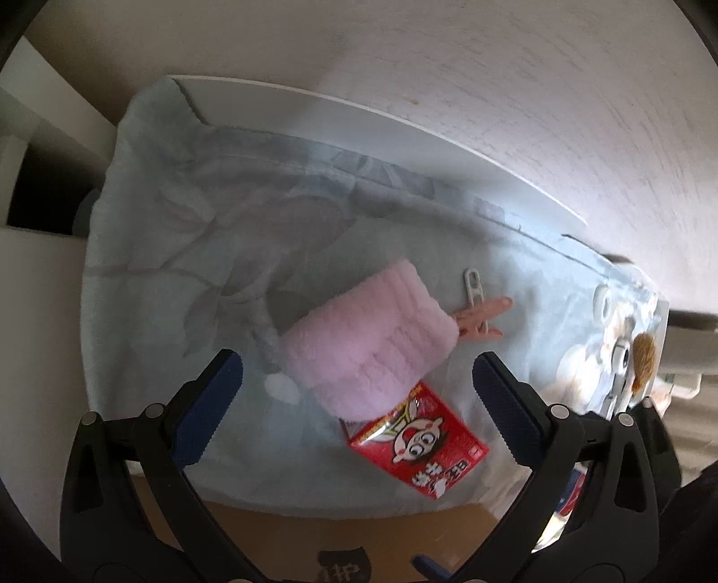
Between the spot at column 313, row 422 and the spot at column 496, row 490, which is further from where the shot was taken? spot at column 496, row 490
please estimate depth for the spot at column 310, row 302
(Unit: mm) 93
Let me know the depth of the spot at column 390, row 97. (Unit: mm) 72
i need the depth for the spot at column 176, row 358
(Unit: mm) 82
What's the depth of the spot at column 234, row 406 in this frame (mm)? 88
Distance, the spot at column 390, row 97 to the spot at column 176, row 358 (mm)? 115
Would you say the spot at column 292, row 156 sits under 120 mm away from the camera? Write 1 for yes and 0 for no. 1
